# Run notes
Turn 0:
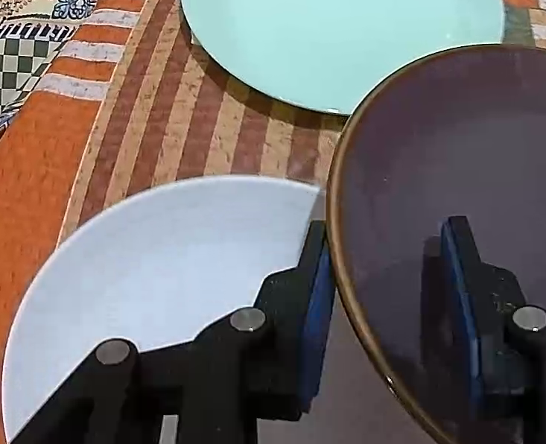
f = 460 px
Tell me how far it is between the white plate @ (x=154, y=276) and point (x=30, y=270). The segment joining the white plate @ (x=154, y=276) and point (x=30, y=270) has a length of 2.7 in.
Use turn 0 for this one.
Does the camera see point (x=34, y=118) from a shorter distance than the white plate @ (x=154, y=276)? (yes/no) No.
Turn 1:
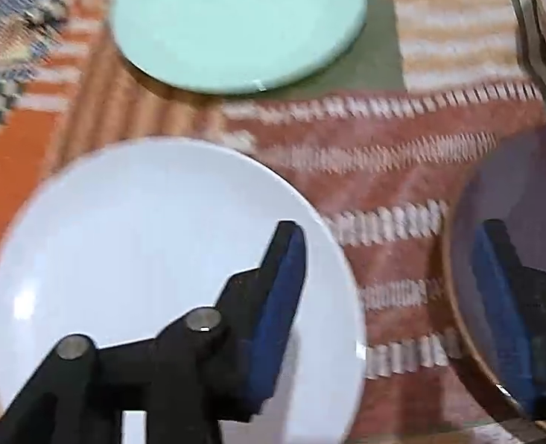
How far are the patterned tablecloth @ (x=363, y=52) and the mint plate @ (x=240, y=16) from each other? The 3D distance between the patterned tablecloth @ (x=363, y=52) and the mint plate @ (x=240, y=16) comes to 3.7 in.
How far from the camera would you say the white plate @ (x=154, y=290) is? Looking through the camera, the white plate @ (x=154, y=290) is about 8.7 in away.
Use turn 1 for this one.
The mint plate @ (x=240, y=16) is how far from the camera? The estimated depth of the mint plate @ (x=240, y=16) from the camera is 11.6 in.
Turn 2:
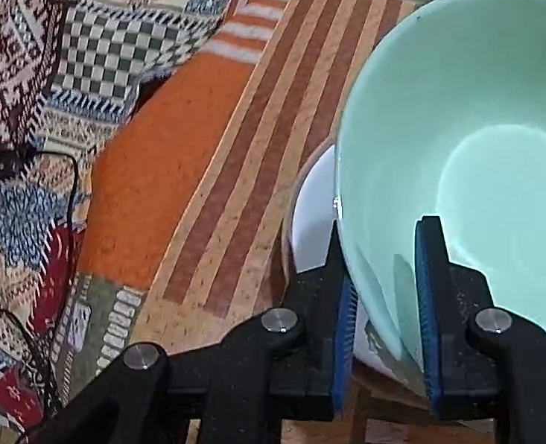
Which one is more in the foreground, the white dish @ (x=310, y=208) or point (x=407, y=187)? Of the white dish @ (x=310, y=208) and point (x=407, y=187), nearest the camera position is point (x=407, y=187).
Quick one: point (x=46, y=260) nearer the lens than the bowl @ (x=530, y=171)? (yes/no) No.
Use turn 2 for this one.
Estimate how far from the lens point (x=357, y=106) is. The range from the camera to point (x=357, y=106) is 4.2 in.
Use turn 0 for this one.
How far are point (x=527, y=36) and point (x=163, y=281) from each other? Taking depth into account, point (x=527, y=36) and point (x=163, y=281) are 8.9 in apart.
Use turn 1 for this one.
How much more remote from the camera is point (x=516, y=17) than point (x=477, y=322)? The distance from the camera to point (x=516, y=17) minus the distance to point (x=477, y=322) comes out to 3.2 in.
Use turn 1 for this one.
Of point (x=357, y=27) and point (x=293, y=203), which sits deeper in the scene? Ranking point (x=357, y=27) and point (x=293, y=203) by depth, the farther comes out as point (x=357, y=27).
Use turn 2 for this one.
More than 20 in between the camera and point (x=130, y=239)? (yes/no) No.
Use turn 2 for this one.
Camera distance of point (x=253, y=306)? Point (x=253, y=306) sits 9.0 in from the camera.
